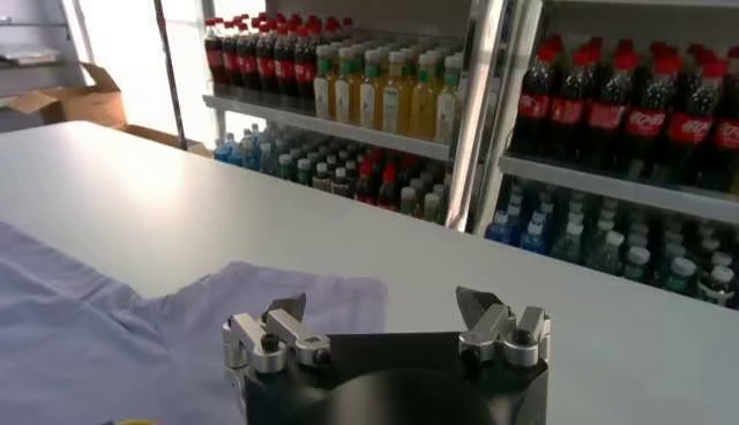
Query: Say the depth of pixel (107,45).
(1) 247 cm
(2) 974 cm
(3) 490 cm
(4) 124 cm
Result: (1)
Query: between pixel (181,43) and pixel (223,178) which is further from camera
(1) pixel (181,43)
(2) pixel (223,178)
Result: (1)
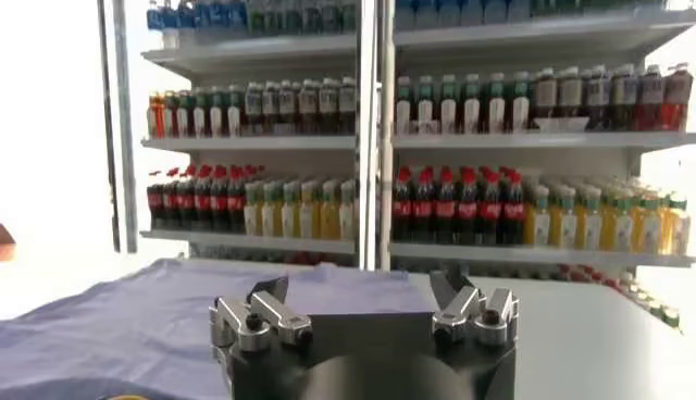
Query: Say the depth of pixel (591,26).
(1) 70 cm
(2) 16 cm
(3) 33 cm
(4) 147 cm
Result: (1)
Query: between pixel (481,34) and pixel (206,116) which is further from camera
(1) pixel (481,34)
(2) pixel (206,116)
Result: (2)
